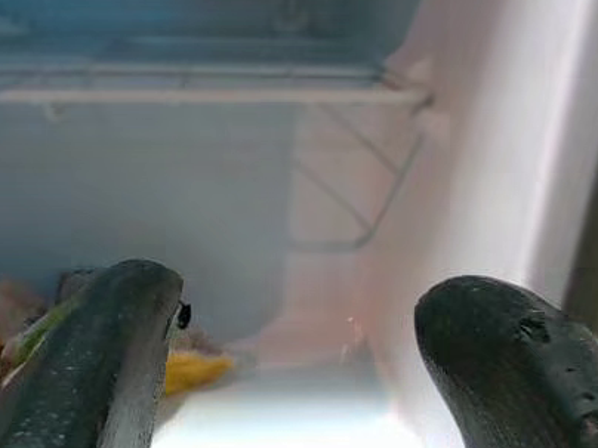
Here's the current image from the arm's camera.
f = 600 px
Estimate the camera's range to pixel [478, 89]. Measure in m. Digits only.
0.254

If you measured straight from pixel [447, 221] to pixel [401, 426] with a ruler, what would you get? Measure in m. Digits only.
0.123

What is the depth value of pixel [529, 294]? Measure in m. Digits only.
0.087

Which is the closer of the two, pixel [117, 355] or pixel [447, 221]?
pixel [117, 355]

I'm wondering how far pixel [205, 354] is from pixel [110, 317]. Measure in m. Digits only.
0.300

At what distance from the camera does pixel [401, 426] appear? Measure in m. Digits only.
0.334

